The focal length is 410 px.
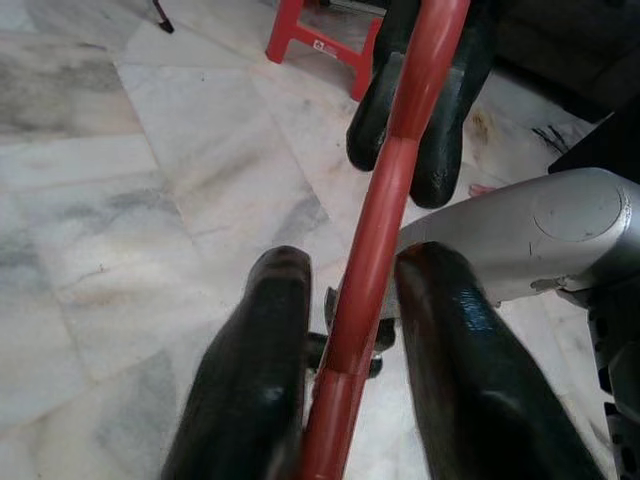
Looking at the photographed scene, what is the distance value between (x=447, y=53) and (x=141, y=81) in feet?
3.66

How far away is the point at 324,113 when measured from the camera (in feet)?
3.57

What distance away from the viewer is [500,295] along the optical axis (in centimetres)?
30.5

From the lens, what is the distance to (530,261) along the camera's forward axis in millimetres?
271

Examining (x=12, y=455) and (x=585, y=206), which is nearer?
(x=585, y=206)

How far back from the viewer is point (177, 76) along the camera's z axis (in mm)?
1043

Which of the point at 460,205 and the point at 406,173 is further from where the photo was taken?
the point at 460,205

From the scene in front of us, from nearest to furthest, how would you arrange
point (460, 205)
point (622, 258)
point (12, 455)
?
point (622, 258) < point (460, 205) < point (12, 455)

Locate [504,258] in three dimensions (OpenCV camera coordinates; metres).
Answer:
(0.126, 0.014, 0.281)

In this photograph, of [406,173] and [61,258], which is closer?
[406,173]

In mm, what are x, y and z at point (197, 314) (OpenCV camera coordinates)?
(-256, 152, 810)

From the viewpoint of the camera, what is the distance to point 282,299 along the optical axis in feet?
0.24

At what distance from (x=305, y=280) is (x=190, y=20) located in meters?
1.29

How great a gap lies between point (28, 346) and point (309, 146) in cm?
73.0

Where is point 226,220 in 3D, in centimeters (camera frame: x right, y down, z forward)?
(-22.1, -4.1, 90.7)

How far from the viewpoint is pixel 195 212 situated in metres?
0.90

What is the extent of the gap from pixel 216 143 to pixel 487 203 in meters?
0.81

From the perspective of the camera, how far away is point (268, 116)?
1046 millimetres

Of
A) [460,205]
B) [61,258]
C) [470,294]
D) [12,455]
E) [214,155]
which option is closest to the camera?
[470,294]

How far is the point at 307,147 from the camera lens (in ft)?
3.38

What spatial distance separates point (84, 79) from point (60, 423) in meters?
0.78

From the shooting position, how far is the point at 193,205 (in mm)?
906

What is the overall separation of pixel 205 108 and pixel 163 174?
0.715ft
